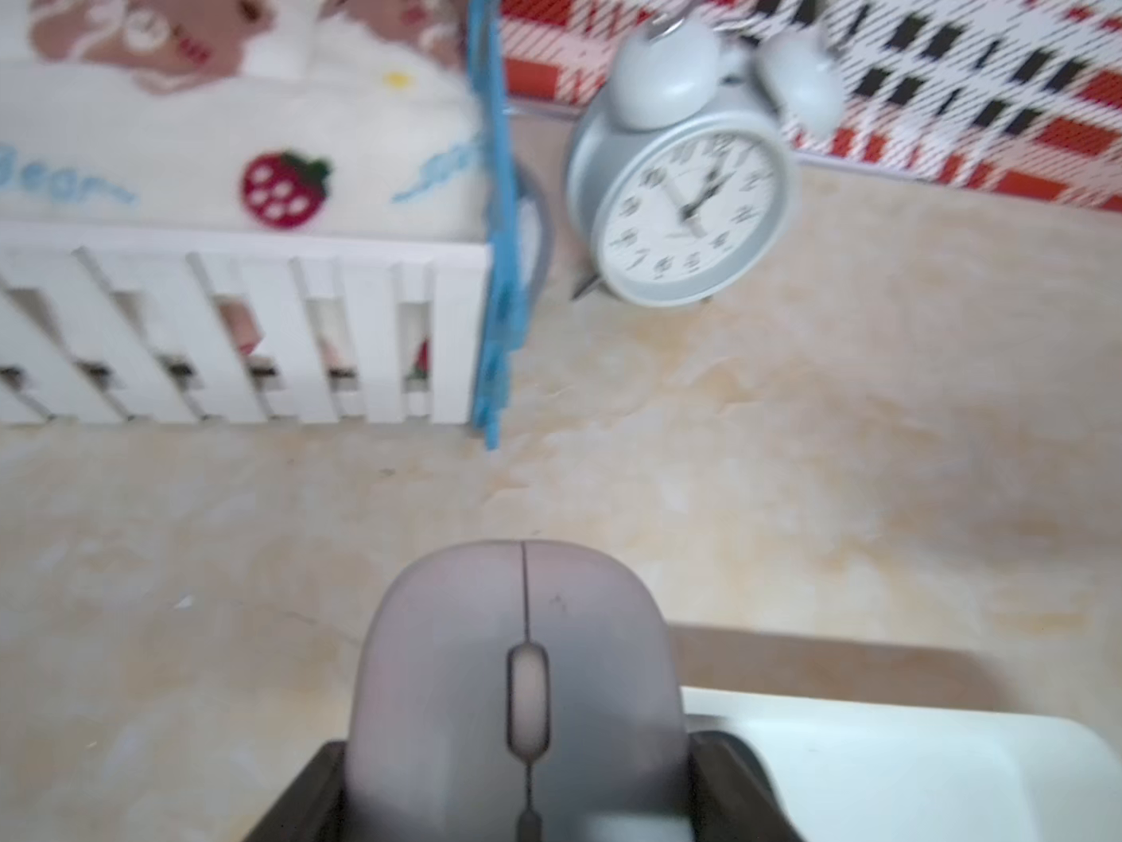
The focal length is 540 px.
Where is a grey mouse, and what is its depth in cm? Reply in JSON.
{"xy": [518, 837], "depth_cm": 7.7}
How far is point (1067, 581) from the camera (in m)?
0.313
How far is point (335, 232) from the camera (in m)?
0.203
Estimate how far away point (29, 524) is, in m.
0.226
